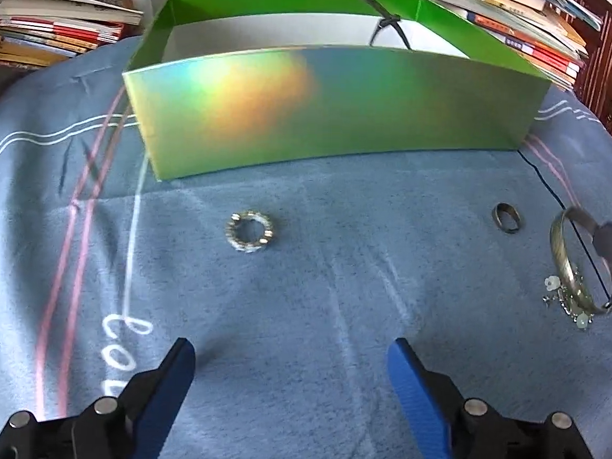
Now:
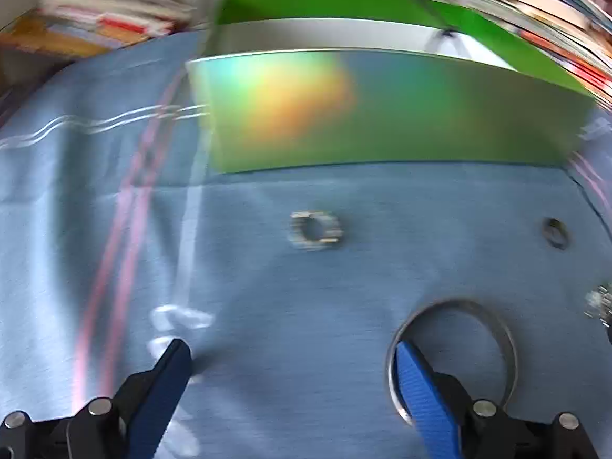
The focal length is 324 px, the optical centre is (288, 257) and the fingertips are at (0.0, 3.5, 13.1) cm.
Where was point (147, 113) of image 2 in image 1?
[95, 123]
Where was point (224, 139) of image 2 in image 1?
[164, 146]
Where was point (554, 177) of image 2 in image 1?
[508, 161]
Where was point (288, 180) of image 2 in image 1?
[228, 182]
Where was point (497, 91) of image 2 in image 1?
[450, 79]
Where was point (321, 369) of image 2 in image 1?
[259, 370]
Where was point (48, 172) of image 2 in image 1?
[4, 189]
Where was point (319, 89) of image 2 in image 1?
[262, 89]
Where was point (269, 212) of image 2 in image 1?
[206, 216]
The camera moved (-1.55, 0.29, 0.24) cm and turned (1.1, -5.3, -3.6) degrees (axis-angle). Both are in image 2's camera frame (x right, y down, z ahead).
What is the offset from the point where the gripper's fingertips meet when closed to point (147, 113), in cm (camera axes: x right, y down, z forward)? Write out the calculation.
In image 1: (95, 123)
Lens distortion: too large to triangulate
Estimated depth ≈ 22.8 cm
Right of the camera ≈ -11.6 cm
Down from the camera ≈ -11.8 cm
Offset = (right, down, depth) - fingertips = (-11.6, -11.8, 22.8) - (0.0, 3.5, 13.1) = (-11.6, -15.3, 9.7) cm
Is that point where the fingertips would close? no
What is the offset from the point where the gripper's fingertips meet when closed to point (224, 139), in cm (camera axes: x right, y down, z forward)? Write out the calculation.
In image 1: (164, 146)
Lens distortion: too large to triangulate
Estimated depth ≈ 15.7 cm
Right of the camera ≈ -3.3 cm
Down from the camera ≈ -6.1 cm
Offset = (right, down, depth) - fingertips = (-3.3, -6.1, 15.7) - (0.0, 3.5, 13.1) = (-3.3, -9.6, 2.6) cm
Is that point where the fingertips would close? no
